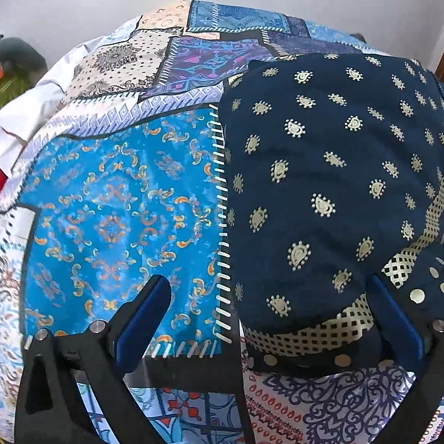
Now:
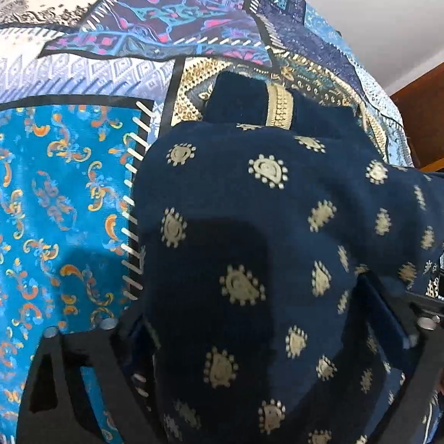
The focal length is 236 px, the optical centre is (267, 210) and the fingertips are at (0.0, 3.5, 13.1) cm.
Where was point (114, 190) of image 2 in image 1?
[207, 151]
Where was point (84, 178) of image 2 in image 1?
[188, 149]
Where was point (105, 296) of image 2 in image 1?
[205, 211]
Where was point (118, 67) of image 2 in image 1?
[192, 93]
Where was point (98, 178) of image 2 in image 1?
[196, 148]
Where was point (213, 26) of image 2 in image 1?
[239, 60]
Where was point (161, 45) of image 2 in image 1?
[213, 79]
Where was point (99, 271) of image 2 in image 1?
[201, 196]
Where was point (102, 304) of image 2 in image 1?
[203, 217]
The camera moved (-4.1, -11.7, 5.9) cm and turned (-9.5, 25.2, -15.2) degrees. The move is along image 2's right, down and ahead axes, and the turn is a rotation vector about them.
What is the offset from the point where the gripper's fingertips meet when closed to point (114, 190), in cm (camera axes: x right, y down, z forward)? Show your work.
Match in image 1: (207, 151)
Lens distortion: noticeable, but triangulation still works here
Corrected for the turn = (207, 151) rotated by (9.5, -25.2, 15.2) degrees = (96, 51)
Parallax in y = 51 - 190 = -139 px
Pixels from centre = 51 - 210 = -159 px
Depth = (focal length · move down - pixels from centre · move ahead) / parallax = (236 · (-11.7) - (-159) · 5.9) / (-139) = (-2761.2 - (-938.1)) / (-139) = -1823.1 / (-139) = 13.1 cm
Right of the camera ≈ -10.1 cm
Down from the camera ≈ -1.3 cm
Offset = (right, down, depth) - fingertips = (-10.1, -1.3, 13.1) - (0.0, 3.5, 13.1) = (-10.1, -4.8, 0.0) cm
Between the fingers? no
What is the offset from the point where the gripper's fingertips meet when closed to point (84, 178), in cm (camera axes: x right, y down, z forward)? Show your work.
Match in image 1: (188, 149)
Lens distortion: noticeable, but triangulation still works here
Corrected for the turn = (188, 149) rotated by (9.5, -25.2, 15.2) degrees = (65, 35)
Parallax in y = 35 - 178 = -143 px
Pixels from centre = 35 - 210 = -175 px
Depth = (focal length · move down - pixels from centre · move ahead) / parallax = (236 · (-11.7) - (-175) · 5.9) / (-143) = (-2761.2 - (-1032.5)) / (-143) = -1728.7 / (-143) = 12.1 cm
Right of the camera ≈ -12.2 cm
Down from the camera ≈ -2.1 cm
Offset = (right, down, depth) - fingertips = (-12.2, -2.1, 12.1) - (0.0, 3.5, 13.1) = (-12.2, -5.6, -1.0) cm
Between the fingers? no
